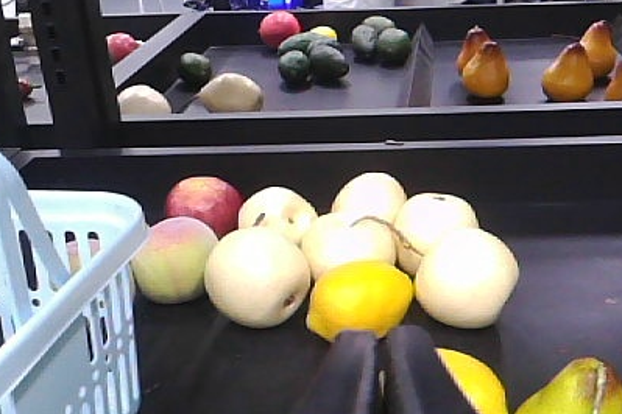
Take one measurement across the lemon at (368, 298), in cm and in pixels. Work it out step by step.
Physical span ~ 8.4 cm
Endpoints: (309, 304), (413, 294)
Span in pixels = sqrt((413 - 309)**2 + (304 - 294)**2) = 104 px
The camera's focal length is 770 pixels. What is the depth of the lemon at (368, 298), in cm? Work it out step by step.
Distance from the camera = focal length * physical span / span in pixels = 770 * 8.4 / 104 = 62.2 cm
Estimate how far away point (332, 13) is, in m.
1.60
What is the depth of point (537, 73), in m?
1.35
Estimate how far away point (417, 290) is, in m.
0.63
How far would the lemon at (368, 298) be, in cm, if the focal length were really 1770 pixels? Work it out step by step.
Distance from the camera = focal length * physical span / span in pixels = 1770 * 8.4 / 104 = 143.0 cm
